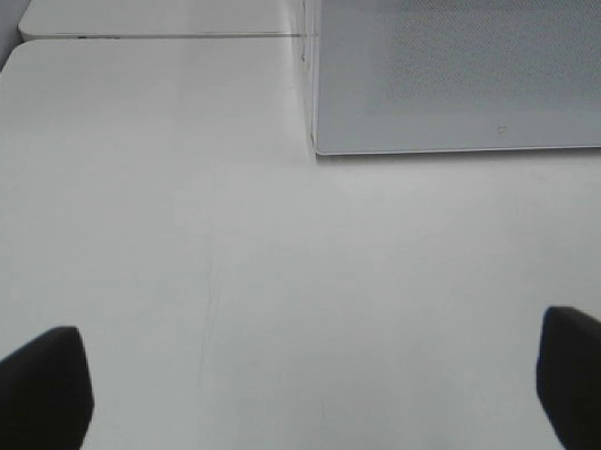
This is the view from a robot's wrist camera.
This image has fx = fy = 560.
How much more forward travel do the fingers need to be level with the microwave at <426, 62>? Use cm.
~38.2 cm.
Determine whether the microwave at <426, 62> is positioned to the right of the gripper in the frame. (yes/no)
Yes.
